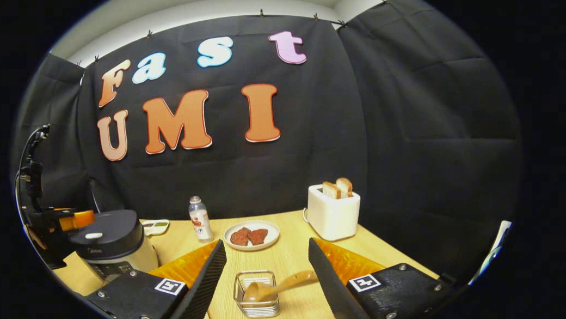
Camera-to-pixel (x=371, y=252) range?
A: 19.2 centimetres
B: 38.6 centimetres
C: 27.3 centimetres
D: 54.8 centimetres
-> B
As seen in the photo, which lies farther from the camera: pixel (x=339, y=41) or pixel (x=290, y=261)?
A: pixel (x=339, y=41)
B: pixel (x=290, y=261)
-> A
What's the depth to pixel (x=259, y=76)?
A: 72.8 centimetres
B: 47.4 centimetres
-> A
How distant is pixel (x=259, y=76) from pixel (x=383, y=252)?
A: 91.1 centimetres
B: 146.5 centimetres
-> A
